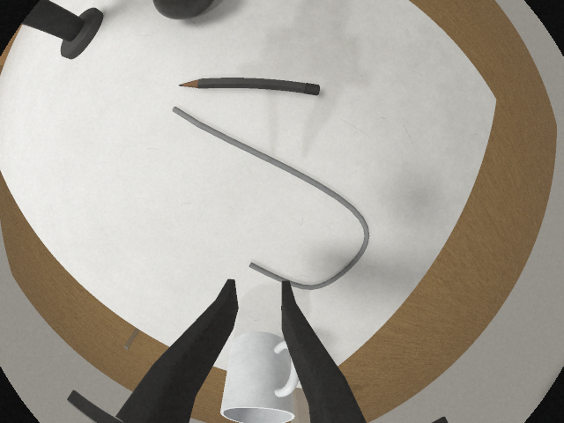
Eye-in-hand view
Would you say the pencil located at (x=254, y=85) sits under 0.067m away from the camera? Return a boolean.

False

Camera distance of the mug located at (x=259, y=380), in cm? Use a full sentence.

In camera coordinates, the mug located at (x=259, y=380) has a depth of 16cm.

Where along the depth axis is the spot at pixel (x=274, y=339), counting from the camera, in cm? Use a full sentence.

Seen from the camera, the spot at pixel (x=274, y=339) lies at a depth of 22cm.

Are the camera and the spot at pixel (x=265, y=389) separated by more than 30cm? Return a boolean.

False

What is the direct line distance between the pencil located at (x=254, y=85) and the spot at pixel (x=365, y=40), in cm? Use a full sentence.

Taking depth into account, the pencil located at (x=254, y=85) and the spot at pixel (x=365, y=40) are 13cm apart.

